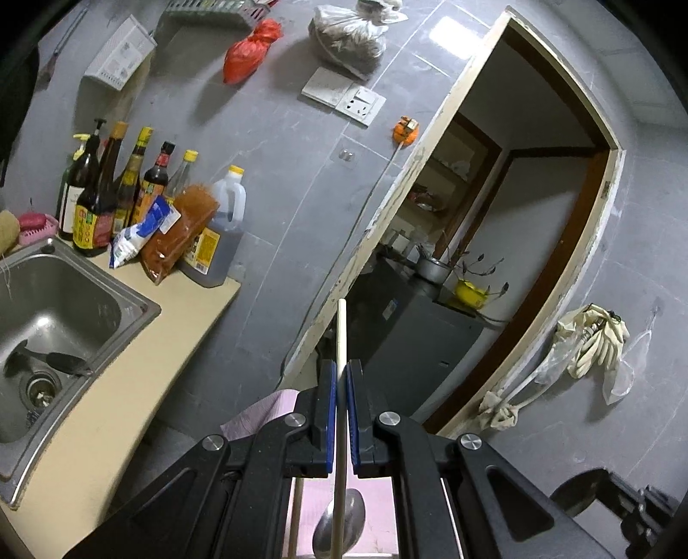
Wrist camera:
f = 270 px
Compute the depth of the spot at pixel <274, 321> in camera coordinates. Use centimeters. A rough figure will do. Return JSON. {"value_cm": 67}
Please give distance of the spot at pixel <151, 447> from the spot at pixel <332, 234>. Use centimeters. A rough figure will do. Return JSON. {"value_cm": 101}
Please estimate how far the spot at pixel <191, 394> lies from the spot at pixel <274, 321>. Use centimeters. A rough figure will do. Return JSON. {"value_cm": 43}
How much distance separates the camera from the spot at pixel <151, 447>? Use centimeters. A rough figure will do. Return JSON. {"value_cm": 70}
